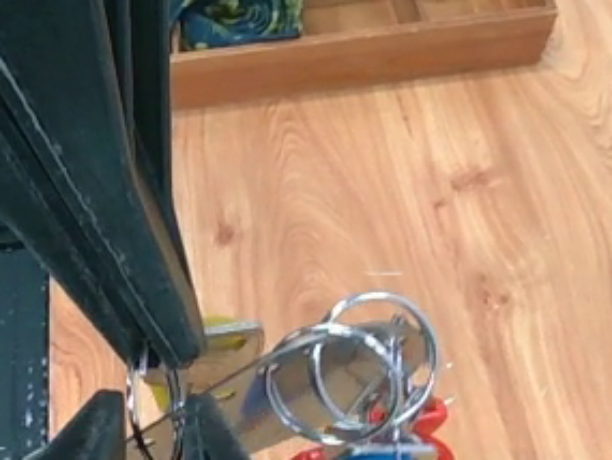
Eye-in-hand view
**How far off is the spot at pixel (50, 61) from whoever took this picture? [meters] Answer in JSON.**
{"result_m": 0.103}

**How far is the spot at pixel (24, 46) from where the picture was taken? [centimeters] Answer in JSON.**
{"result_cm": 10.0}

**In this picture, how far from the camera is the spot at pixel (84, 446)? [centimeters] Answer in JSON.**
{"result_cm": 10.9}

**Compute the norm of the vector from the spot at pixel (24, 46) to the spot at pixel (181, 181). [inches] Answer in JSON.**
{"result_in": 18.6}

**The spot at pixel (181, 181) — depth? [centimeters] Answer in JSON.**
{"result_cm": 57.1}

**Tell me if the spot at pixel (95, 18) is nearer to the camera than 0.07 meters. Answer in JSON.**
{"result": false}

